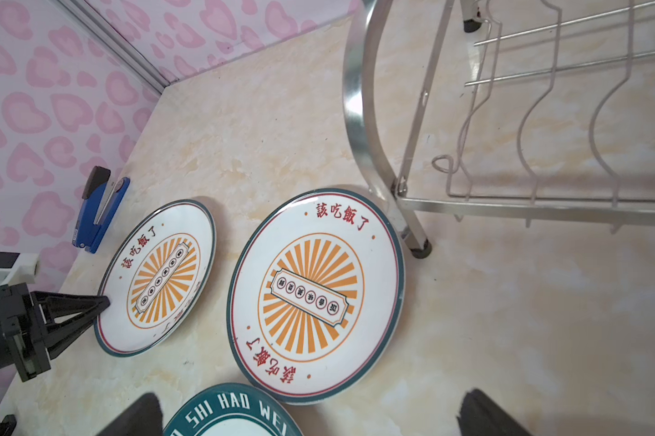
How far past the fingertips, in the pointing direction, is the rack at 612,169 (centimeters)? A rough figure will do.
13 cm

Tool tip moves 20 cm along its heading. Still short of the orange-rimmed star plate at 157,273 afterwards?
yes

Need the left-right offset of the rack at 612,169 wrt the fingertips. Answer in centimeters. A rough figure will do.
right 20 cm

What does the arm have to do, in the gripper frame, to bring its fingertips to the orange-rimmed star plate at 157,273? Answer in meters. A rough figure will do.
left 0.21 m, down 0.15 m, forward 0.30 m

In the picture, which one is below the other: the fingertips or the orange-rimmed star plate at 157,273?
the fingertips

